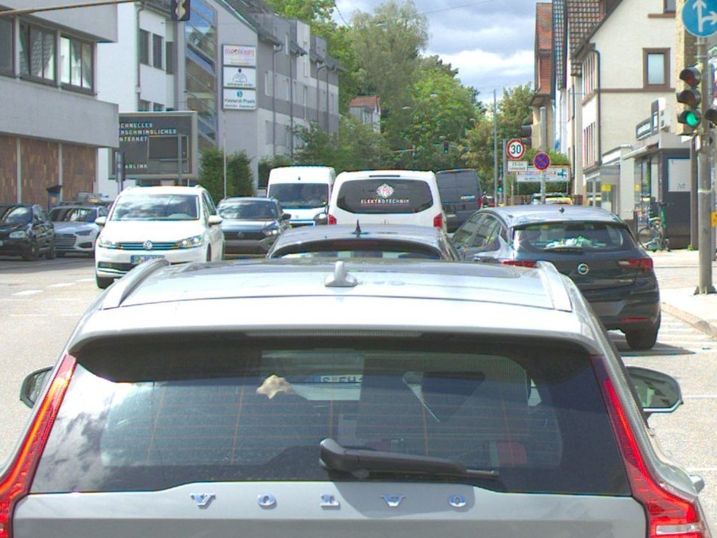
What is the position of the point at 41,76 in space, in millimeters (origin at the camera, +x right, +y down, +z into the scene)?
(-9699, -5847, 78152)

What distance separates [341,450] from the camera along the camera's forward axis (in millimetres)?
7385

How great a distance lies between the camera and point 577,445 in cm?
509

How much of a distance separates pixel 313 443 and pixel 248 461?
1382mm

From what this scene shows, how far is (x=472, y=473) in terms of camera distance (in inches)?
267

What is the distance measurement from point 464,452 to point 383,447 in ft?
0.72

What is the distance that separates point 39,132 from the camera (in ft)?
255

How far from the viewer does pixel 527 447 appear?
6787 millimetres

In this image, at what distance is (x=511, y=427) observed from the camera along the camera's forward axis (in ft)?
22.0

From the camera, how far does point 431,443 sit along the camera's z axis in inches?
267

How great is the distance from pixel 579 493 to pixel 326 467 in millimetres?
2185

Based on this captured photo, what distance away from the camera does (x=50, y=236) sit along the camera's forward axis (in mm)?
64037

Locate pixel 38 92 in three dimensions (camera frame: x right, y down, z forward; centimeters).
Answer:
(-947, -518, 7547)

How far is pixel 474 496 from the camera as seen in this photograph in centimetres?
559

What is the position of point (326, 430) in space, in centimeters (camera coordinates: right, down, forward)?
(-9, 45, 712)
